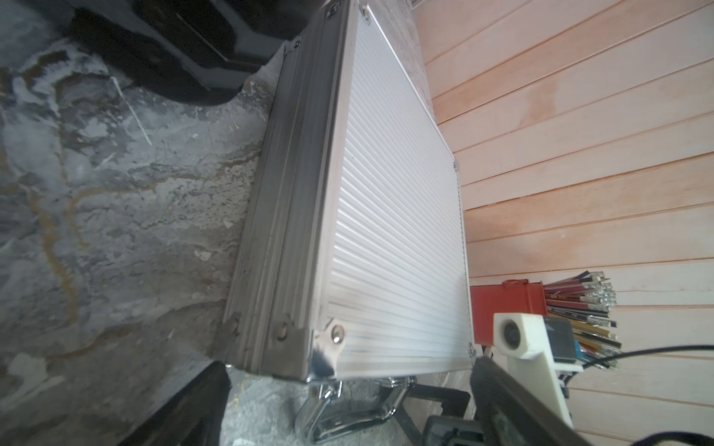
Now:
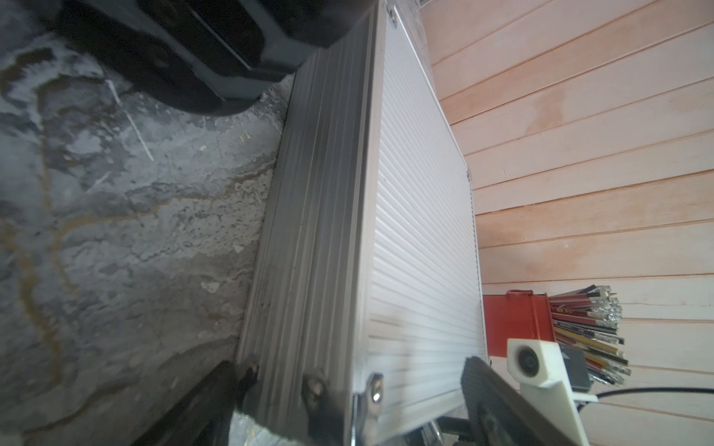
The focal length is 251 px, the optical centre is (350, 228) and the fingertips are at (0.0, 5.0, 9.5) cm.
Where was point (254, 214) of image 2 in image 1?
[243, 195]
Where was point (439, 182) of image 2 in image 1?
[420, 169]
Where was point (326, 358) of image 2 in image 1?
[292, 305]
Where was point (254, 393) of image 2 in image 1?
[235, 343]
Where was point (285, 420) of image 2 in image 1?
[258, 360]
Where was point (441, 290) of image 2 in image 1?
[414, 263]
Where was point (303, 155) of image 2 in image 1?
[283, 141]
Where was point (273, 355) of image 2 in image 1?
[251, 309]
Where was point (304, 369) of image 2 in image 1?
[275, 316]
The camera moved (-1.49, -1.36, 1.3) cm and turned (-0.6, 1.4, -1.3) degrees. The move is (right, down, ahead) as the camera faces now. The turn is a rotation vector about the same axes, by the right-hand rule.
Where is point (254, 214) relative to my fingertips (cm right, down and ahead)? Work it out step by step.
Same point in image 1: (243, 195)
Lens distortion: small
With the camera's turn undone = (243, 195) rotated by (0.6, -1.4, 1.3) degrees = (236, 189)
Parallax in y = 189 - 214 = -25 px
Pixels from centre = 189 - 228 = -39 px
Depth = (focal length * move down - pixels from centre * move ahead) / parallax = (251 * (-1.36) - (-39) * 1.3) / (-25) = (-341.36 - (-50.7)) / (-25) = -290.66 / (-25) = 11.6 cm
Right of the camera = (x - centre x) * depth / focal length = (254 - 350) * 11.6 / 251 = -4.4 cm
Down from the camera = (y - centre y) * depth / focal length = (214 - 228) * 11.6 / 251 = -0.6 cm
Offset = (right, down, depth) - fingertips = (-4.4, -0.6, 11.6) - (0.0, 5.0, 9.5) = (-4.4, -5.6, 2.1) cm
If I closed now, would that point be between the fingertips? no
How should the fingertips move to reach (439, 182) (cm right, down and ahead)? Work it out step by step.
Same point in image 1: (420, 169)
Lens distortion: small
With the camera's turn undone = (420, 169) rotated by (0.6, -1.4, 1.3) degrees = (415, 168)
Parallax in x = 415 - 439 = -24 px
Pixels from centre = 415 - 350 = 65 px
Depth = (focal length * move right - pixels from centre * move ahead) / parallax = (251 * (-1.49) - 65 * 1.3) / (-24) = (-373.99 - 84.5) / (-24) = -458.49 / (-24) = 19.1 cm
Right of the camera ~ 6.8 cm
Down from the camera ~ -3.3 cm
Offset = (right, down, depth) - fingertips = (6.8, -3.3, 19.1) - (0.0, 5.0, 9.5) = (6.8, -8.3, 9.6) cm
If I closed now, would that point be between the fingertips? no
